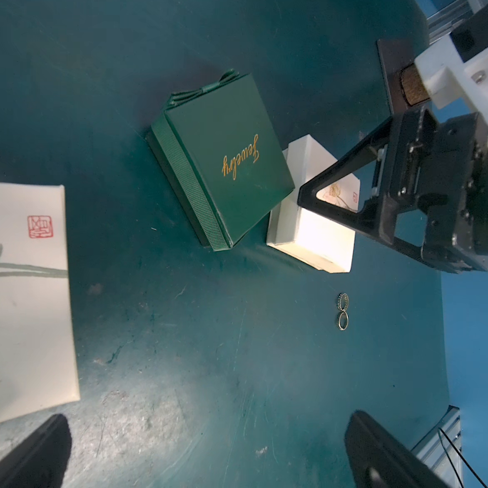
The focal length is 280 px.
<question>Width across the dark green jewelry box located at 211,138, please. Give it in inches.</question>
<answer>About 3.3 inches.</answer>
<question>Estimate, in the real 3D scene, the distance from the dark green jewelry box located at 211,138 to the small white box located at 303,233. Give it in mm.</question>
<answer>Just about 102 millimetres.</answer>
